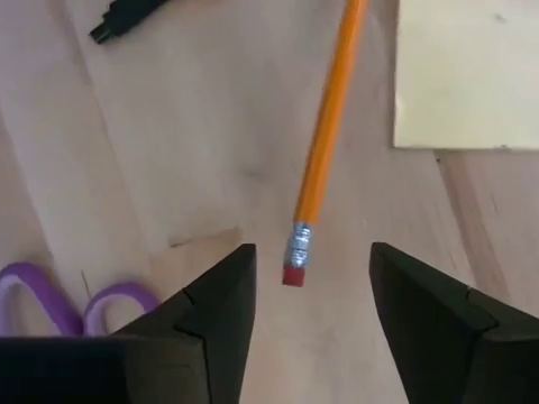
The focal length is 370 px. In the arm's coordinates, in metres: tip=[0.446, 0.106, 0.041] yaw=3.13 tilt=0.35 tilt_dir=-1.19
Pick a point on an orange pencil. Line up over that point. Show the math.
Orange pencil: at (350, 26)
Spot straight below the gripper: (326, 241)
Gap right in the image ≈ 0.010 m
Gap up in the image ≈ 0.087 m
Image right, in the arm's axes = (cos(yaw), sin(yaw)) = (cos(3.13), sin(3.13)) = (-1.000, 0.012)
Image up, in the arm's axes = (-sin(yaw), cos(yaw)) = (-0.012, -1.000)
Move = gap right * image right + gap up * image up = 0.010 * (-1.000, 0.012) + 0.087 * (-0.012, -1.000) = (-0.011, -0.087) m
New position = tip + move = (0.446, 0.106) + (-0.011, -0.087) = (0.435, 0.019) m
Distance to move = sqrt((-0.011)^2 + (-0.087)^2) = 0.088 m
Already lined up (within 0.02 m)? 0.088 >= 0.02, so no
